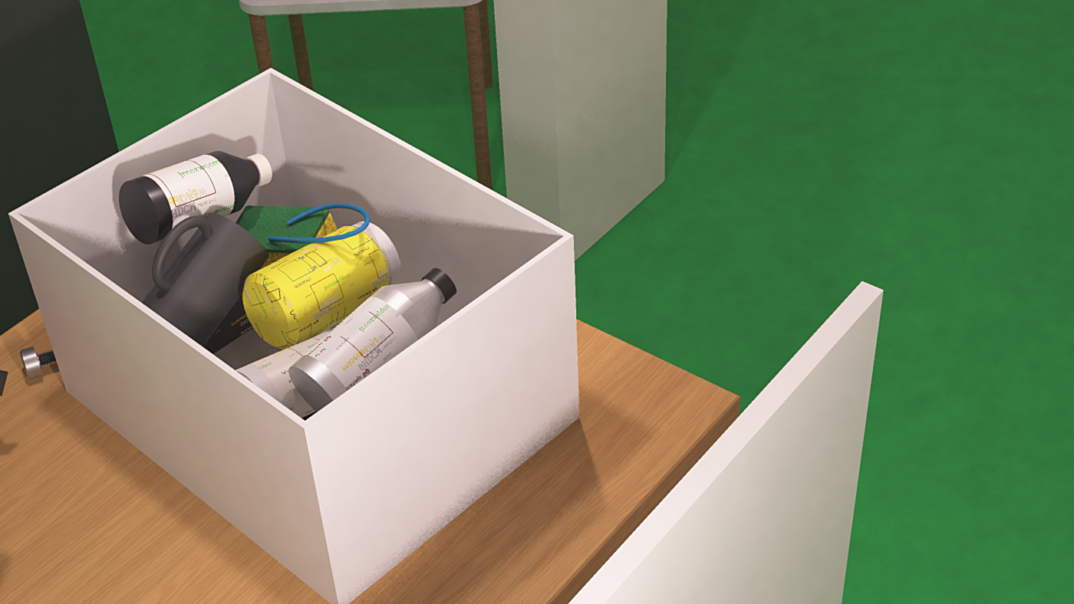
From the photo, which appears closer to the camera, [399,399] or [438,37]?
[399,399]

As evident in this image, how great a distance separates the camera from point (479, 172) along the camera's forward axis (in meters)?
3.095

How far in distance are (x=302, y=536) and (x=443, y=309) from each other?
0.327 meters

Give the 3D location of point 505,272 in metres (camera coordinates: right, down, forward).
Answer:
(-0.029, -0.027, 1.470)

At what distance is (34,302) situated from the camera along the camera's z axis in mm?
2022

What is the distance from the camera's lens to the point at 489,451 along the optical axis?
1.427 metres

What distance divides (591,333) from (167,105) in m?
2.048

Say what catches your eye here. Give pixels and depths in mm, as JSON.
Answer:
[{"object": "mug", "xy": [203, 274], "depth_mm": 1437}]

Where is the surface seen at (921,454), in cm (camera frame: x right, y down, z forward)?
(61.5, 24.5, 259.4)

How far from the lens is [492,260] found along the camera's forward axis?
4.839 feet

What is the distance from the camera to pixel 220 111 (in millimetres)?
1556

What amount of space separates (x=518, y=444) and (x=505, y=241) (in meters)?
0.183

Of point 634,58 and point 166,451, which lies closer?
point 166,451

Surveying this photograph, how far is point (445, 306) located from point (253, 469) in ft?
1.028

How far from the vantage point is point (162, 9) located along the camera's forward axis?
3.717 m

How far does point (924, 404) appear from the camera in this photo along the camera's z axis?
2.677 m

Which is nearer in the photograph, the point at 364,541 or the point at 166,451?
the point at 364,541

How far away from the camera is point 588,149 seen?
2.865 meters
